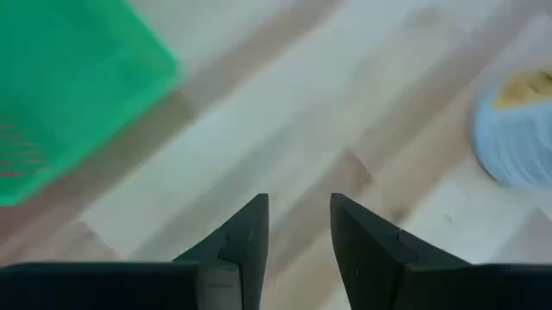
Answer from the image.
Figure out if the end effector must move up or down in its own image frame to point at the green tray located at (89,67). up
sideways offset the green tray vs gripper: left 14 cm
